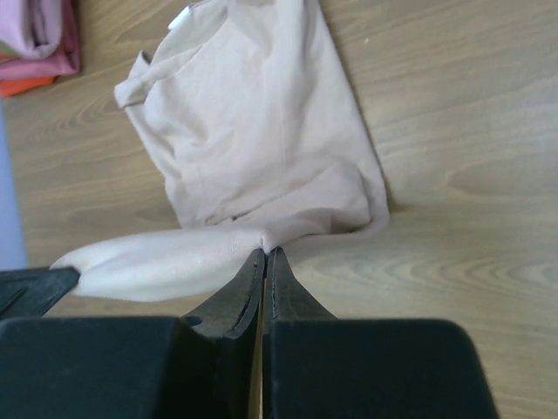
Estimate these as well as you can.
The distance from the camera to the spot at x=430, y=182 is 0.262m.
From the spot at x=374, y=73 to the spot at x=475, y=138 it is 0.092m.
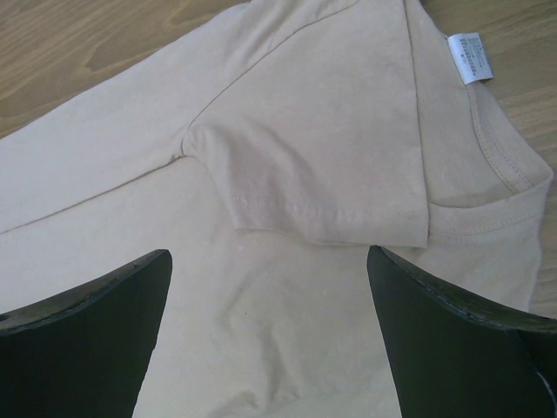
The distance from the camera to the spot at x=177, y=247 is 0.311m.
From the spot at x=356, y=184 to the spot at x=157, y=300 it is 0.168m.
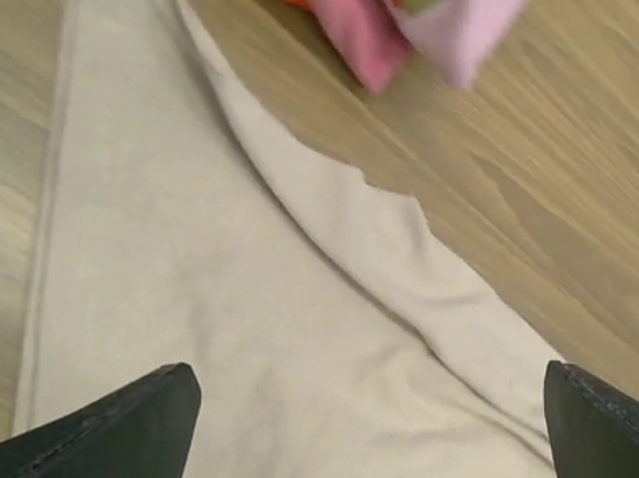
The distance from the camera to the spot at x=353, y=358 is 0.343m.
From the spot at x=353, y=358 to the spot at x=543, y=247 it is 0.153m.
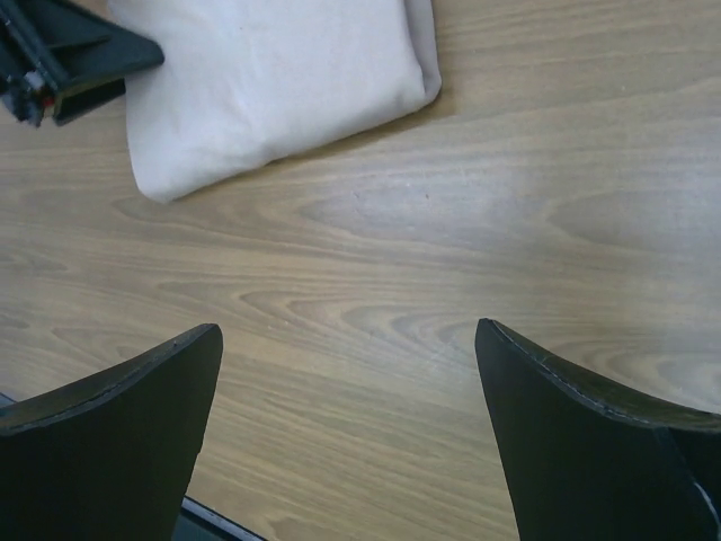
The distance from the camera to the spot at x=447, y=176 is 0.242m.
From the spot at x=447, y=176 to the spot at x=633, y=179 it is 0.088m.
